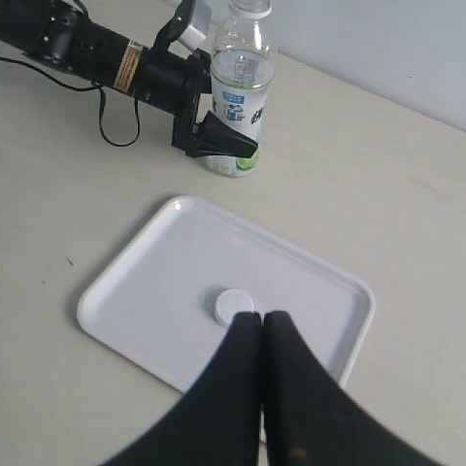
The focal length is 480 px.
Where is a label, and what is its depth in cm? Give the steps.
Position in the image: (133, 53)
Opposite edges: (120, 91), (136, 43)
Size in pixels = sqrt((136 - 120)^2 + (91 - 43)^2) = 51 px
Real size: about 5.0 cm
Distance from the camera = focal length * real size / size in pixels = 480 * 5.0 / 51 = 47.1 cm
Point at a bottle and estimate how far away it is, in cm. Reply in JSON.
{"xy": [243, 70], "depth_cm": 47.4}
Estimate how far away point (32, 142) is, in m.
0.582
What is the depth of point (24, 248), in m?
0.498
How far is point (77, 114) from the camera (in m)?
0.616
